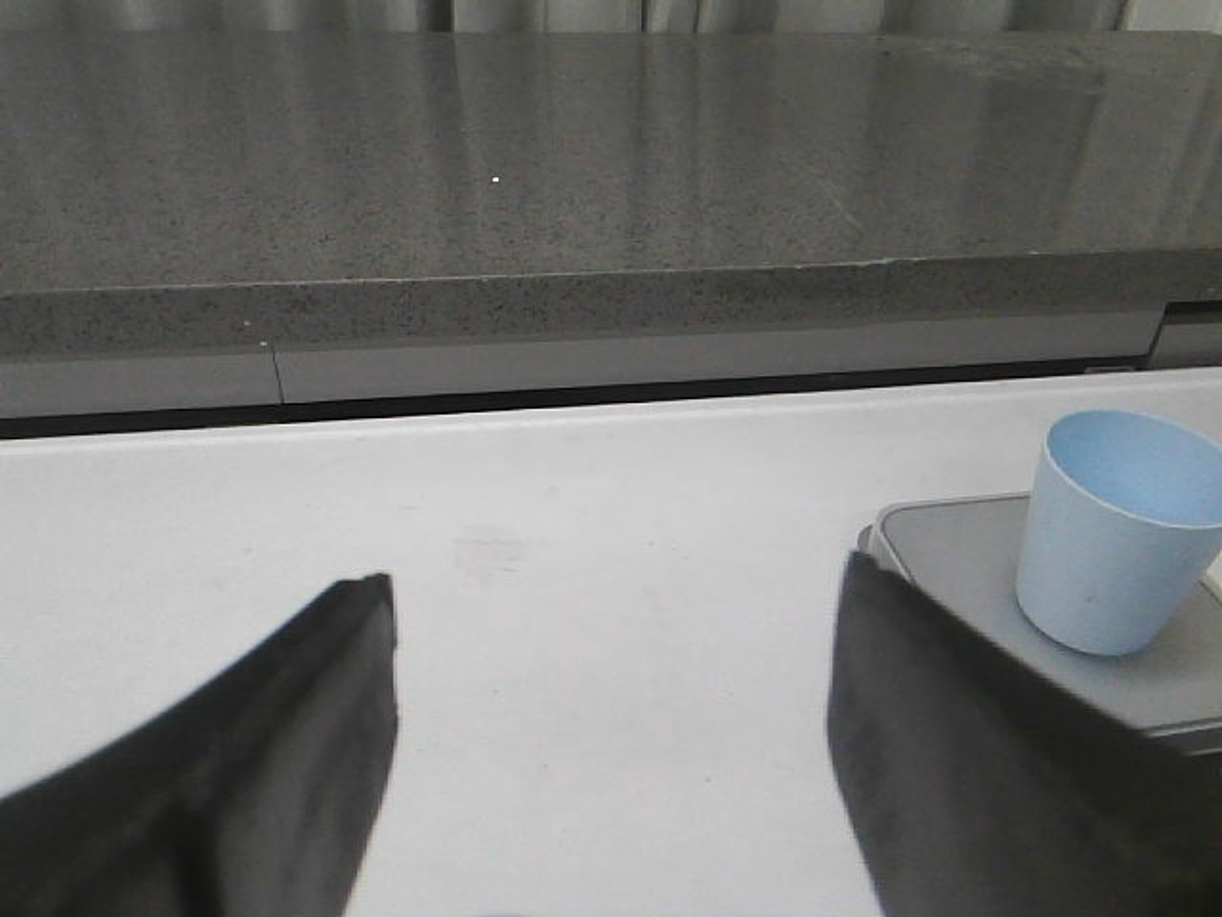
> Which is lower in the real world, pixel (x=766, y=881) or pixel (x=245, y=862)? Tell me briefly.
Of pixel (x=766, y=881) and pixel (x=245, y=862), pixel (x=766, y=881) is lower.
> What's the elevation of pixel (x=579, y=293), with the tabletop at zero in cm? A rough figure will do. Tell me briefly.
Measured up from the tabletop, pixel (x=579, y=293) is at 8 cm.
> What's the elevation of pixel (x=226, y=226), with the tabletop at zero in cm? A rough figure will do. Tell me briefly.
Relative to the tabletop, the height of pixel (x=226, y=226) is 10 cm.
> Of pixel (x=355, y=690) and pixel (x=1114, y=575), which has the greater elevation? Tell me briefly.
The one that's higher is pixel (x=355, y=690).
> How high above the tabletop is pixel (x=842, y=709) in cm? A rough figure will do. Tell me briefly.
Pixel (x=842, y=709) is 25 cm above the tabletop.
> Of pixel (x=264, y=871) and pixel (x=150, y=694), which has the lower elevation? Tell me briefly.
Of pixel (x=264, y=871) and pixel (x=150, y=694), pixel (x=150, y=694) is lower.
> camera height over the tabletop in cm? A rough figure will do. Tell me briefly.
The camera is 34 cm above the tabletop.
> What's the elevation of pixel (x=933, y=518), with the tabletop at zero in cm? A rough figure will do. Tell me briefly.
Pixel (x=933, y=518) is 4 cm above the tabletop.
